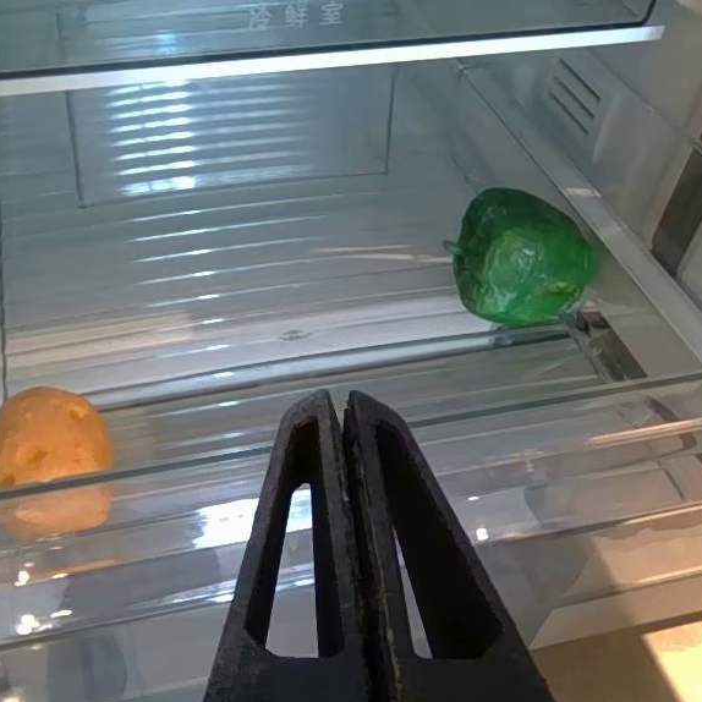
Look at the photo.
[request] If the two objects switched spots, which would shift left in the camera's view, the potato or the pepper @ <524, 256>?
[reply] the pepper
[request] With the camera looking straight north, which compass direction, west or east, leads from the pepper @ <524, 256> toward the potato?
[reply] west
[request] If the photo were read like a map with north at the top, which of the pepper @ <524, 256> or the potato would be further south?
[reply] the potato
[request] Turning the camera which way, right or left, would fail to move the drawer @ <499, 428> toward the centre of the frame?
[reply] left
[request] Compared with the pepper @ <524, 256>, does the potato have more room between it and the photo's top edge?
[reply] yes
